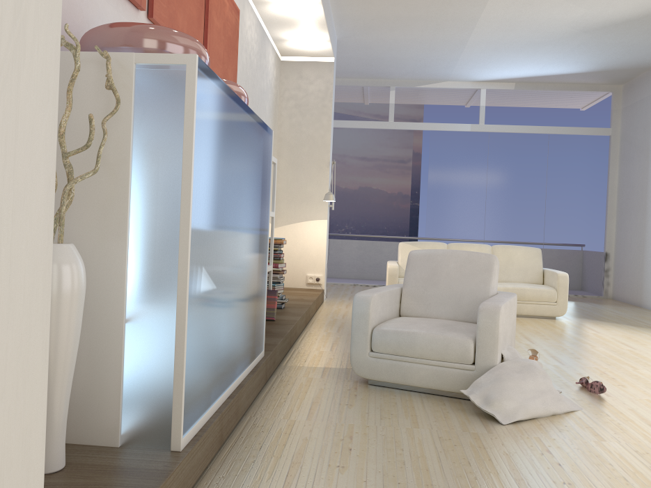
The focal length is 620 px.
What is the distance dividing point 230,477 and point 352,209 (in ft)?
46.9

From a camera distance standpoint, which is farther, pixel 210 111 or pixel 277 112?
pixel 277 112

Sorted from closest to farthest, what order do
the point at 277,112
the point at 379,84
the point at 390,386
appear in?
the point at 390,386 → the point at 277,112 → the point at 379,84

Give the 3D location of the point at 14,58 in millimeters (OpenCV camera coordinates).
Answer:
(-520, -310, 1023)

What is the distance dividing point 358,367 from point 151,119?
2.27 m

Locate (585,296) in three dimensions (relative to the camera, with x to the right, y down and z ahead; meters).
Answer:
(4.39, 0.88, 10.46)

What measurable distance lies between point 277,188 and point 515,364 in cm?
518

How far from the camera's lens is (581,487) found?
2436 millimetres

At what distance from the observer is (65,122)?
2.03m

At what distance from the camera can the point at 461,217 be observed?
34.8 feet

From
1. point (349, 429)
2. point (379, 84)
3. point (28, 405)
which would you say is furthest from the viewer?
point (379, 84)

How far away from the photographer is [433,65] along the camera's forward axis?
961 centimetres

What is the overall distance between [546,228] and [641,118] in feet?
7.35

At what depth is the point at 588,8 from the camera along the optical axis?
6940 mm

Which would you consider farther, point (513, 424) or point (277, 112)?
point (277, 112)

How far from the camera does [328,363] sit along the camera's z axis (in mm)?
4477

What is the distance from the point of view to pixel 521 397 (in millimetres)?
3343

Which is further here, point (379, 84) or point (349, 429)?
point (379, 84)

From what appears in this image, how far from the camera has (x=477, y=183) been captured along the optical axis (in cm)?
1059

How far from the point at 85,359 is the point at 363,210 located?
14713 mm

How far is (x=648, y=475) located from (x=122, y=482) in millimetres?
2098

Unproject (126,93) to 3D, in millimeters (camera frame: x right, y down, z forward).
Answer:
(-700, -529, 2160)

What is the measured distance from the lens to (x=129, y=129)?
2164mm
